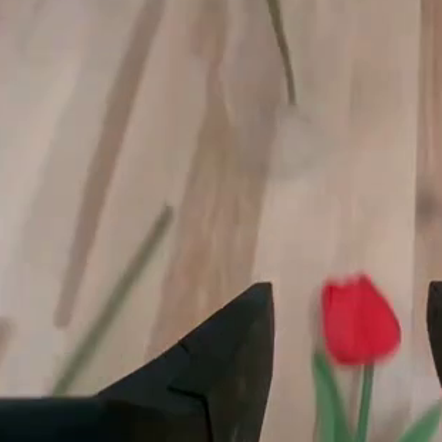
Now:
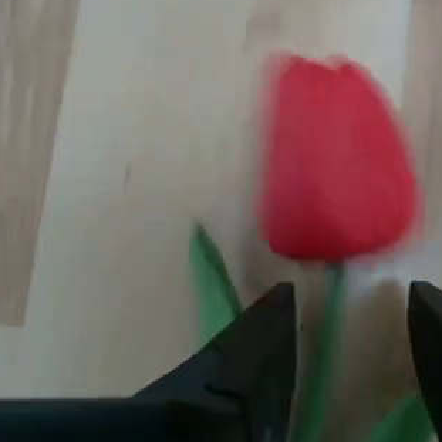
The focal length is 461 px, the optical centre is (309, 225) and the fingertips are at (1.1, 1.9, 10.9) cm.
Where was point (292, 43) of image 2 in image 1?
[354, 264]
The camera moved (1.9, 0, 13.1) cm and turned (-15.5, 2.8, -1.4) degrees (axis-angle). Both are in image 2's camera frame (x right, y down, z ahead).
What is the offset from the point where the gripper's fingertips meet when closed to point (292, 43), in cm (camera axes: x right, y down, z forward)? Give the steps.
Match in image 1: (354, 264)
Lens distortion: small
Corrected for the turn = (354, 264) rotated by (15.5, -2.8, 1.4) degrees = (332, 139)
Shift in y = 139 − 43 = 96 px
Pixels from centre = 139 − 225 = -86 px
Depth = (focal length × move down − pixels from centre × move ahead) ÷ shift = (461 × 0 − (-86) × 13.1) ÷ 96 = (0 − (-1126.6)) ÷ 96 = 1126.6 ÷ 96 = 11.7 cm
Right of the camera = (x − centre x) × depth ÷ focal length = (292 − 309) × 11.7 ÷ 461 = -0.4 cm
Down from the camera = (y − centre y) × depth ÷ focal length = (43 − 225) × 11.7 ÷ 461 = -4.6 cm
Offset = (right, down, depth) − fingertips = (-0.4, -4.6, 11.7) − (1.1, 1.9, 10.9) = (-1.5, -6.5, 0.8) cm
Between the fingers? no
